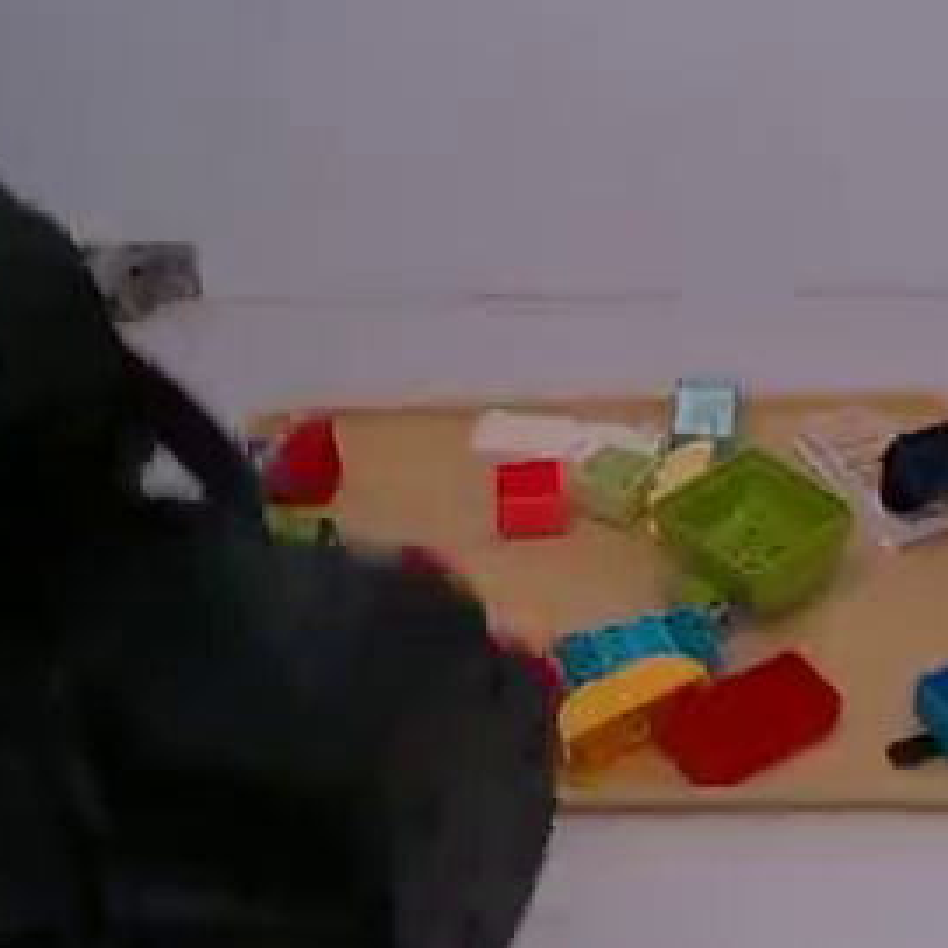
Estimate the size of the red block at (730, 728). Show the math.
Actual size ≈ 6.6 cm
Edges: (674, 757), (824, 682)
Size in pixels = √((824 - 674)² + (757 - 682)²) = 168 px
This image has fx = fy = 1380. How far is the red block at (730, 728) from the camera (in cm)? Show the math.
Depth = focal length × actual size / size in pixels = 1380 × 6.6 / 168 = 54.2 cm
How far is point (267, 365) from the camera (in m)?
0.783
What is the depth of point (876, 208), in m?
0.794
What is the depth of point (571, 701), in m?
0.522
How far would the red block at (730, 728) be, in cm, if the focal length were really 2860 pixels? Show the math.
Depth = focal length × actual size / size in pixels = 2860 × 6.6 / 168 = 112.4 cm
